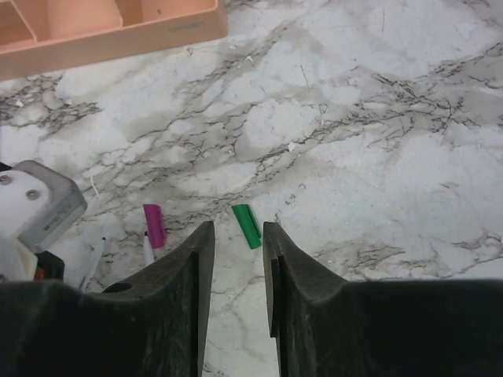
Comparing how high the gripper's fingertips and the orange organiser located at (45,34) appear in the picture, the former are lower.
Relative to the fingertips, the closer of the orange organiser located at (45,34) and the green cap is the green cap.
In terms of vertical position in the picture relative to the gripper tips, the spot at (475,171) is further up.
